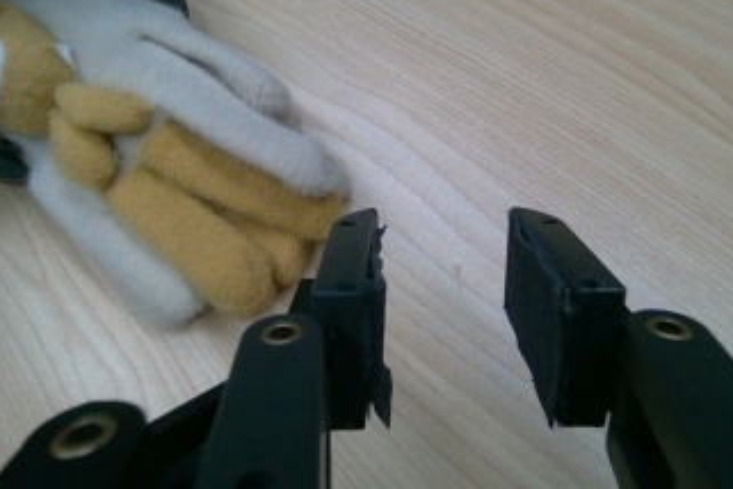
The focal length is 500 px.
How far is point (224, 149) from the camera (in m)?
0.161
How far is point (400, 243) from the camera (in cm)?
17.6
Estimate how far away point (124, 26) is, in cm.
17.6
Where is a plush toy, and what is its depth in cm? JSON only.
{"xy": [190, 190], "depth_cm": 16.3}
